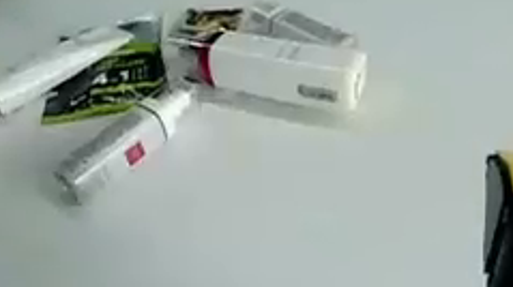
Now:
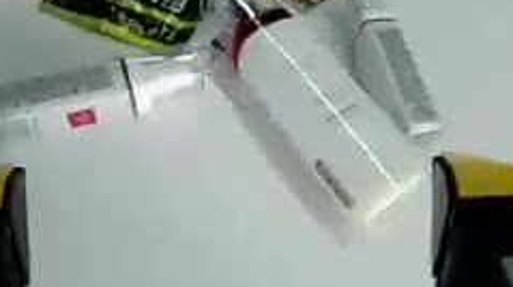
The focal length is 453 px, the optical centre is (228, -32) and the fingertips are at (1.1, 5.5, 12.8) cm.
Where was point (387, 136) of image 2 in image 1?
[326, 53]
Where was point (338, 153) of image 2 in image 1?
[305, 76]
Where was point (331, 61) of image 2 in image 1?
[265, 40]
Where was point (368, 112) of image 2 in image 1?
[307, 48]
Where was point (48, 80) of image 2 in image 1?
[98, 138]
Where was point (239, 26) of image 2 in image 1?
[198, 54]
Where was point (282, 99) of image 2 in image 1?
[251, 78]
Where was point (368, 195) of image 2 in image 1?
[341, 84]
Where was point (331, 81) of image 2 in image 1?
[274, 47]
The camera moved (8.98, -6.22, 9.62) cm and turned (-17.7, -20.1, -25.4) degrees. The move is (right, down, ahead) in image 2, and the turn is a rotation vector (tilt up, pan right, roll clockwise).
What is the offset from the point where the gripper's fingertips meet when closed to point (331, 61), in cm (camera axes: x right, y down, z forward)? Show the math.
Same point in image 1: (265, 40)
Lens distortion: small
Corrected for the turn = (265, 40) rotated by (17.7, 20.1, 25.4) degrees = (425, -51)
Parallax in y = -51 - 61 = -112 px
Pixels from centre = -51 - (-32) = -19 px
Depth = (focal length · move down - pixels from centre · move ahead) / parallax = (453 · (-6.22) - (-19) · 9.62) / (-112) = (-2817.66 - (-182.78)) / (-112) = -2634.88 / (-112) = 23.5 cm
Right of the camera ≈ 5.5 cm
Down from the camera ≈ 5.0 cm
Offset = (right, down, depth) - fingertips = (5.5, 5.0, 23.5) - (1.1, 5.5, 12.8) = (4.4, -0.5, 10.7) cm
Between the fingers? no
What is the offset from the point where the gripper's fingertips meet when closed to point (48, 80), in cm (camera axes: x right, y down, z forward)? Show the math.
Same point in image 1: (98, 138)
Lens distortion: large, but it mostly cancels out here
Corrected for the turn = (98, 138) rotated by (17.7, 20.1, 25.4) degrees = (234, -42)
Parallax in x = 234 - 48 = 186 px
Pixels from centre = 234 - 228 = 6 px
Depth = (focal length · move right - pixels from centre · move ahead) / parallax = (453 · 8.98 - 6 · 9.62) / 186 = (4067.94 - 57.72) / 186 = 4010.22 / 186 = 21.6 cm
Right of the camera ≈ -9.3 cm
Down from the camera ≈ 5.8 cm
Offset = (right, down, depth) - fingertips = (-9.3, 5.8, 21.6) - (1.1, 5.5, 12.8) = (-10.4, 0.3, 8.8) cm
Between the fingers? no
